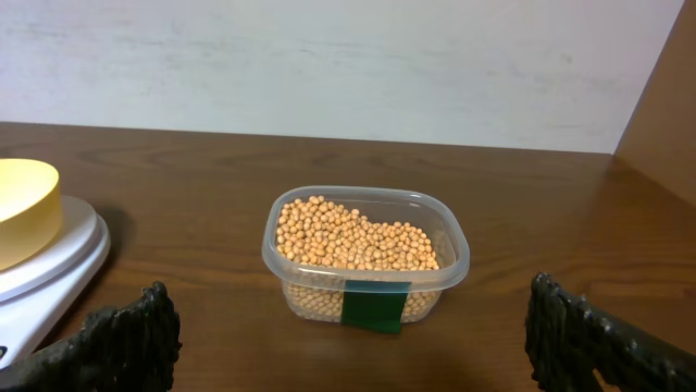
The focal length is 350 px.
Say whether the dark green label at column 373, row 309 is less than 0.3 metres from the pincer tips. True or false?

true

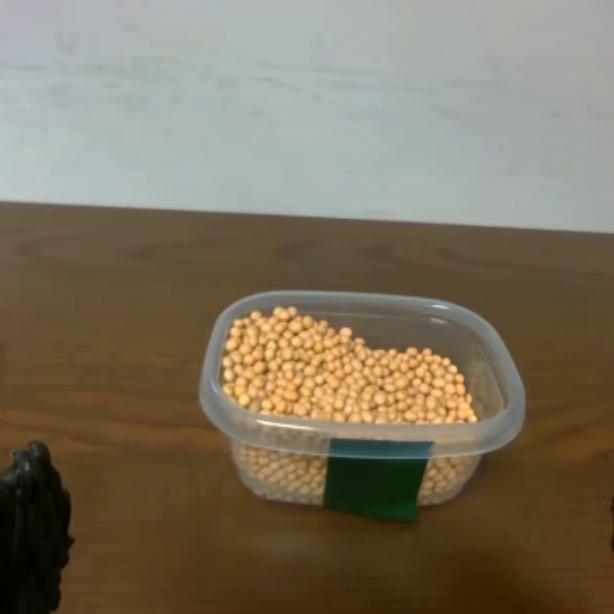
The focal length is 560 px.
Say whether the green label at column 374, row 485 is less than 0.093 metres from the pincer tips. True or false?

false

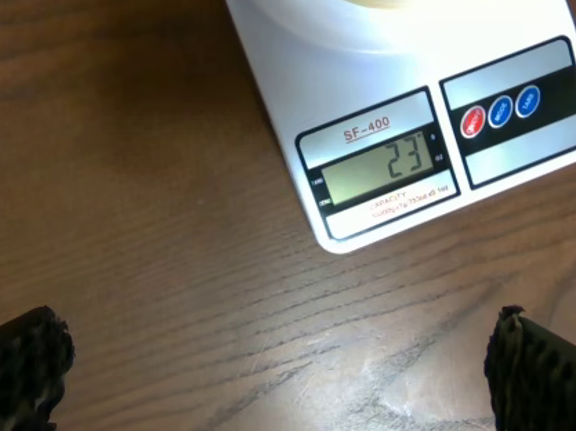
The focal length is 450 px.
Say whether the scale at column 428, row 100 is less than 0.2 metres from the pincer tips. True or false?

true

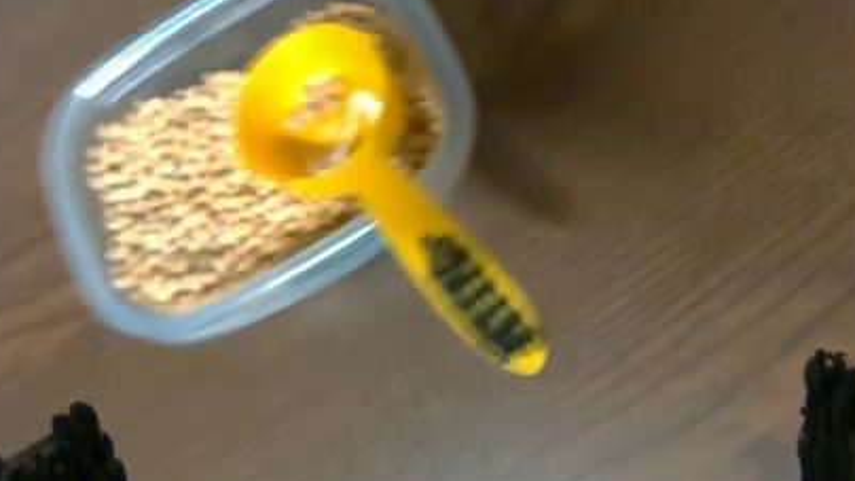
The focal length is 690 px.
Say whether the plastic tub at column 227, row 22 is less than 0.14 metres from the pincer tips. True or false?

false

